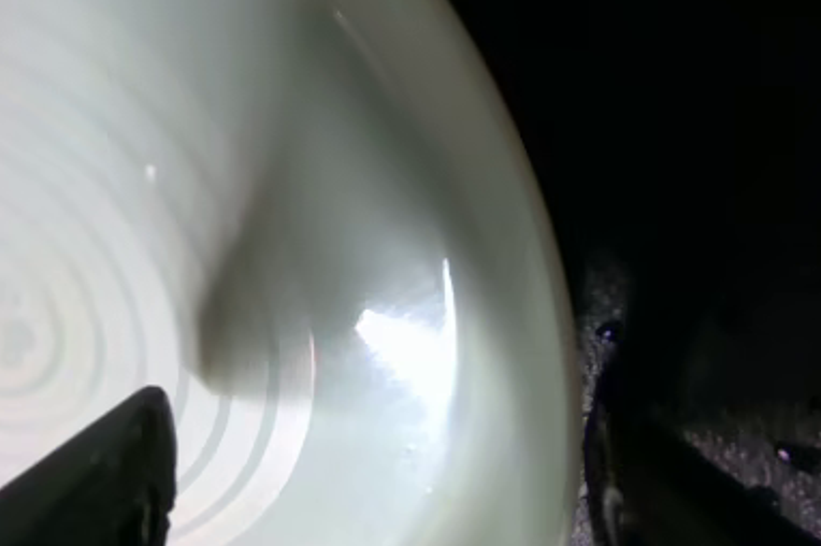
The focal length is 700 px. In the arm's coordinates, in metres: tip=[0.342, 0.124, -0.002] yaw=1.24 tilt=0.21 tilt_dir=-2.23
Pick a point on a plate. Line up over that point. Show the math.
Plate: pixel (108, 147)
Where the gripper would land: (374, 450)
Gap right in the picture ≈ -0.037 m
Gap up in the picture ≈ 0.039 m
Picture right, in the arm's axes = (cos(yaw), sin(yaw)) = (cos(1.24), sin(1.24)) = (0.325, 0.946)
Picture up, in the arm's axes = (-sin(yaw), cos(yaw)) = (-0.946, 0.325)
Move = gap right × picture right + gap up × picture up = -0.037 × (0.325, 0.946) + 0.039 × (-0.946, 0.325) = (-0.049, -0.022) m
Target = tip + move = (0.342, 0.124) + (-0.049, -0.022) = (0.293, 0.102) m
Length of the move = √((-0.049)² + (-0.022)²) = 0.054 m
Lined up already (within 0.02 m)? 0.054 ≥ 0.02, so no
